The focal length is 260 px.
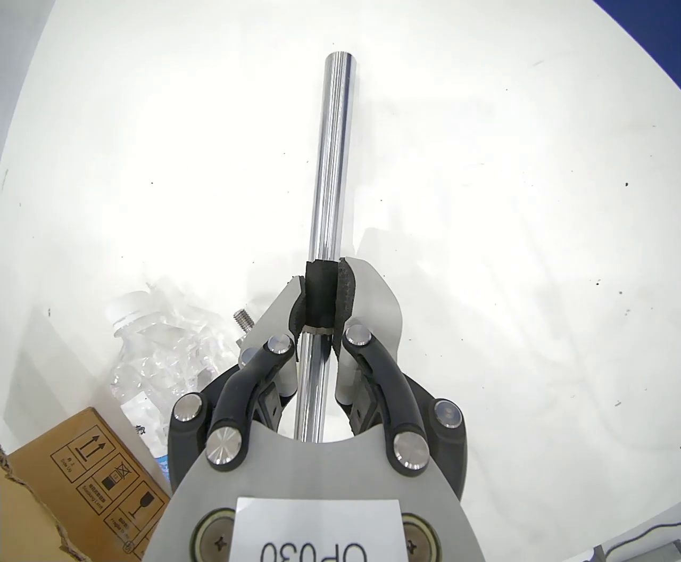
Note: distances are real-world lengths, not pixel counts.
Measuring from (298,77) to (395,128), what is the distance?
0.062 meters

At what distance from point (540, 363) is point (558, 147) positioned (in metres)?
0.112

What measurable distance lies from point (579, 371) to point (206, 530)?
0.182 m

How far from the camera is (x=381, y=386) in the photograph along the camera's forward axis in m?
0.068

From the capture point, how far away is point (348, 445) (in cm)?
6.3

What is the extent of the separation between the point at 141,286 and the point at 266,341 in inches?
6.97

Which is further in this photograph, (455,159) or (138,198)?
(138,198)

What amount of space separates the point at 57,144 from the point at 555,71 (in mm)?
348

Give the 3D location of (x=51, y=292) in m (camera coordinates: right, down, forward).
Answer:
(-0.264, 0.019, 0.238)

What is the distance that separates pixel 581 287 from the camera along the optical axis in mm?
119

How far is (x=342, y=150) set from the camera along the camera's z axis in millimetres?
131

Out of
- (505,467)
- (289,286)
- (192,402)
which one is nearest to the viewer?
(192,402)

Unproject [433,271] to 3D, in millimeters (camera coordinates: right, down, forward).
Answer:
(61, 0, 139)

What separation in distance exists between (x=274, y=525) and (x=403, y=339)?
0.113m

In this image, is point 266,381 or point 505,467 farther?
point 505,467

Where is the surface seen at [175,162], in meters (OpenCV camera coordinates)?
(-0.101, -0.076, 0.173)

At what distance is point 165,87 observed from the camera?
0.164 m

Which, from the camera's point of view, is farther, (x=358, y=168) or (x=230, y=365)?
(x=230, y=365)

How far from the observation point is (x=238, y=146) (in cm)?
15.8

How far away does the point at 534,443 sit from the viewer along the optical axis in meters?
0.140

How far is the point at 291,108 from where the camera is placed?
0.144 meters

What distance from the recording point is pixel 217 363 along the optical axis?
0.632 feet

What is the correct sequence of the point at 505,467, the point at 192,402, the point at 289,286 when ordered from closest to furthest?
the point at 192,402, the point at 289,286, the point at 505,467
